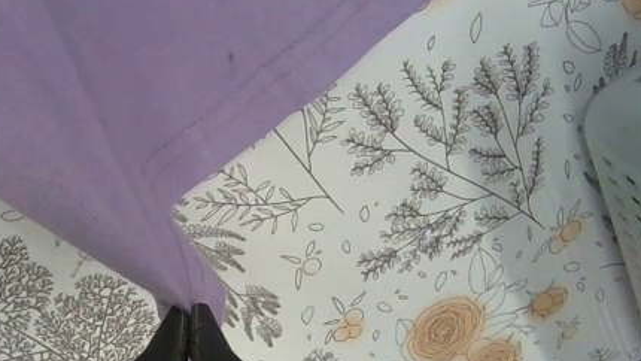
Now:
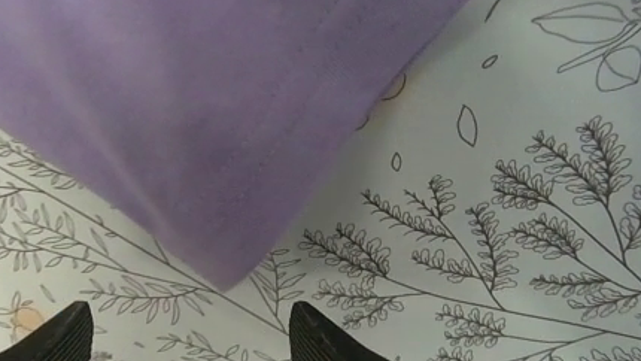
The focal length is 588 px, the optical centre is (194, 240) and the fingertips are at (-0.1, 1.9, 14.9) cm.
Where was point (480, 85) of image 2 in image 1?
[492, 2]
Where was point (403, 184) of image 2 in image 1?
[428, 61]
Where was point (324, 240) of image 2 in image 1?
[366, 95]
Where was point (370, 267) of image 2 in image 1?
[386, 123]
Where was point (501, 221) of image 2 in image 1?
[469, 102]
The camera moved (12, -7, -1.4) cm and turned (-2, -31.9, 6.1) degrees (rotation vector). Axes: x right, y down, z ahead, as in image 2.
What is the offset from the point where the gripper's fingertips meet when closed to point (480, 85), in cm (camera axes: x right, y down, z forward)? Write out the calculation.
Match in image 1: (492, 2)
Lens distortion: small
With the camera's turn undone = (492, 2) rotated by (2, 31.9, -6.1) degrees = (1117, -279)
Disparity in x = 1117 - 480 = 637 px
Pixels from centre = 1117 - 194 = 923 px
Depth = (focal length * move right - pixels from centre * move ahead) / disparity = (588 * 12 - 923 * (-1.4)) / 637 = (7056 - (-1292.2)) / 637 = 8348.2 / 637 = 13.1 cm
Right of the camera = (x - centre x) * depth / focal length = (480 - 194) * 13.1 / 588 = 6.4 cm
Down from the camera = (y - centre y) * depth / focal length = (85 - 240) * 13.1 / 588 = -3.5 cm
From the fingertips = (right, down, depth) - fingertips = (6.4, -3.5, 13.1) - (-0.1, 1.9, 14.9) = (6.5, -5.4, -1.8) cm
If I closed now, would that point be between the fingertips? no
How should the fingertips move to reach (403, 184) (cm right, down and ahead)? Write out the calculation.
Match in image 1: (428, 61)
Lens distortion: small
With the camera's turn undone = (428, 61) rotated by (2, 31.9, -6.1) degrees = (958, -130)
Disparity in x = 958 - 403 = 555 px
Pixels from centre = 958 - 194 = 764 px
Depth = (focal length * move right - pixels from centre * move ahead) / disparity = (588 * 12 - 764 * (-1.4)) / 555 = (7056 - (-1069.6)) / 555 = 8125.6 / 555 = 14.6 cm
Right of the camera = (x - centre x) * depth / focal length = (403 - 194) * 14.6 / 588 = 5.2 cm
Down from the camera = (y - centre y) * depth / focal length = (184 - 240) * 14.6 / 588 = -1.4 cm
From the fingertips = (right, down, depth) - fingertips = (5.2, -1.4, 14.6) - (-0.1, 1.9, 14.9) = (5.3, -3.3, -0.3) cm
If I closed now, would that point be between the fingertips? no
